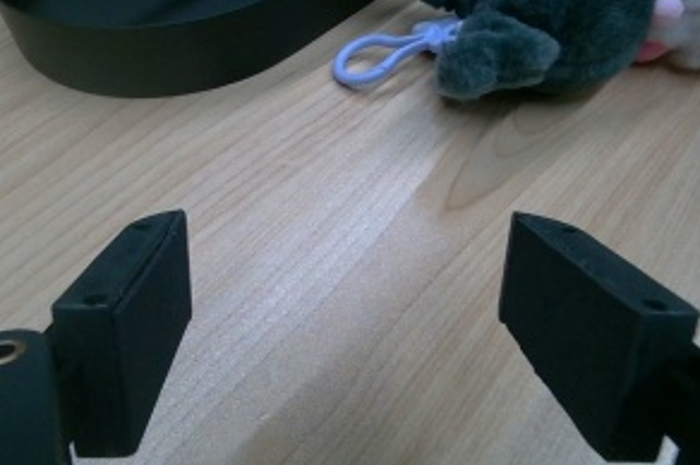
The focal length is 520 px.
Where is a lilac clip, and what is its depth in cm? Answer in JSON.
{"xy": [430, 39], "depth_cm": 19.3}
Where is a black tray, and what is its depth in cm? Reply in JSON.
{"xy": [116, 3], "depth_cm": 24.0}
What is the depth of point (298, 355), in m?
0.137
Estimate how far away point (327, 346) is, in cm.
13.8
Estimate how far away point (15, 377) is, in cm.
6.0
